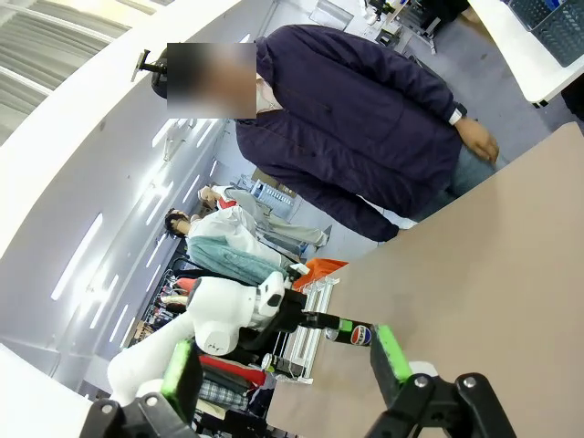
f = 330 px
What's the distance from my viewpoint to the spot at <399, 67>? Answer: Around 692 mm.
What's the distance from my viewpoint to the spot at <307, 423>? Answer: Around 824 mm.
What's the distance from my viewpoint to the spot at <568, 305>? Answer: Around 345 mm.
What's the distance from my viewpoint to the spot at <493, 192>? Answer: Around 593 mm.
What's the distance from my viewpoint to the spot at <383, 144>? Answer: Around 760 mm.
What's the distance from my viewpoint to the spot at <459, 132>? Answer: Around 747 mm.
